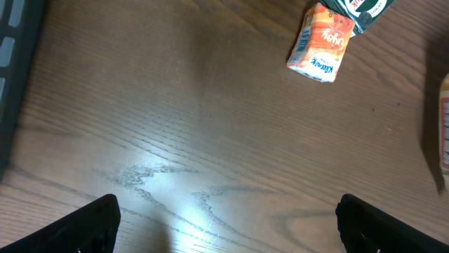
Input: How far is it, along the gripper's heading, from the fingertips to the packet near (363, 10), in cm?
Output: 21.6
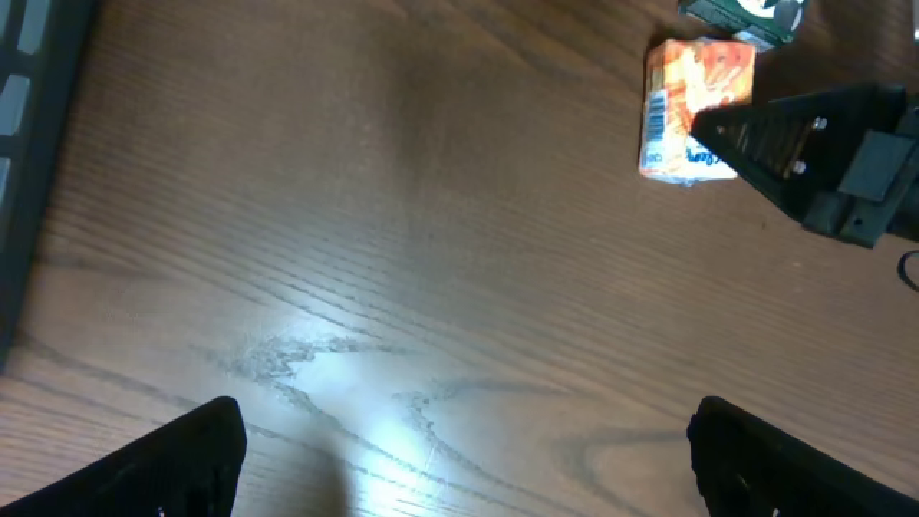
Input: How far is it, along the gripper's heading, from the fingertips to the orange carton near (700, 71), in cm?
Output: 20.4
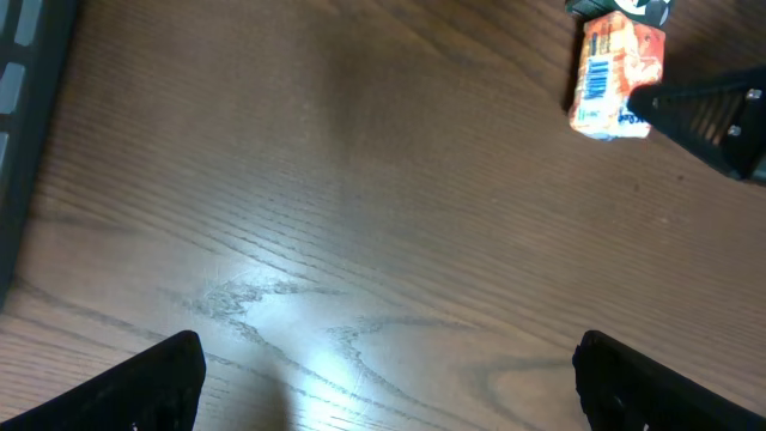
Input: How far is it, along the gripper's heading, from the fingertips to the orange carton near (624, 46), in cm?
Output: 20.8
